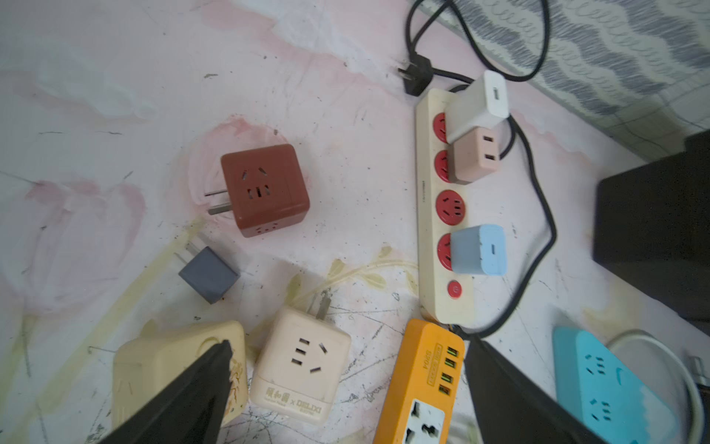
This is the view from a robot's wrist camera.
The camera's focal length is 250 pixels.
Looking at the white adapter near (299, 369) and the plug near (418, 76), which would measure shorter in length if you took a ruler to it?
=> the plug
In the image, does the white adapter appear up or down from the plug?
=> down
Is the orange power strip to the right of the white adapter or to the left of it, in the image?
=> right
